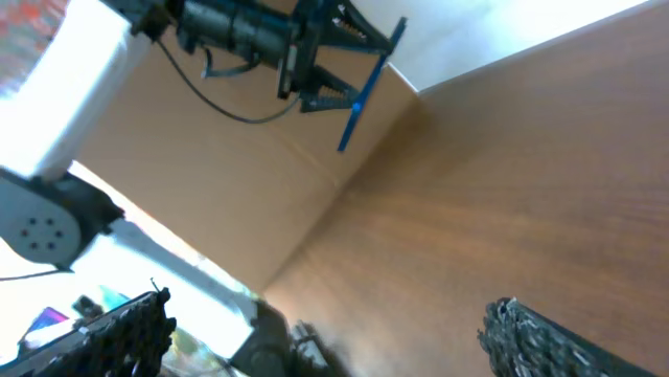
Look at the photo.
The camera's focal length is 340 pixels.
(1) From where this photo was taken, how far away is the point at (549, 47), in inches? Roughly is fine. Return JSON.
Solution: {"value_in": 26}
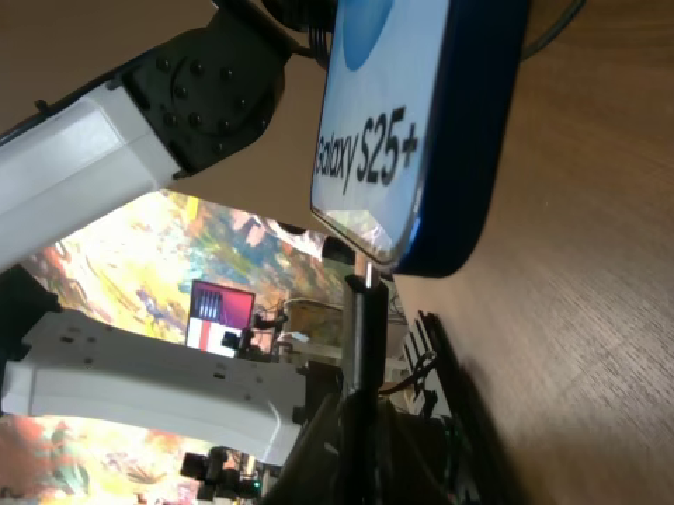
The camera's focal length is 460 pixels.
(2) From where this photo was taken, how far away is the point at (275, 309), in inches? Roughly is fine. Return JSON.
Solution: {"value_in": 107}
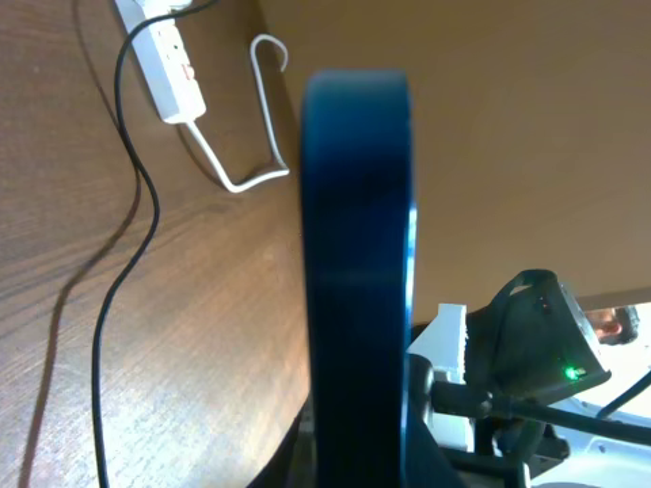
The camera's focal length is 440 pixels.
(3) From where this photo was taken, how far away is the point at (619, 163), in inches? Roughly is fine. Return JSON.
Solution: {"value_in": 30}
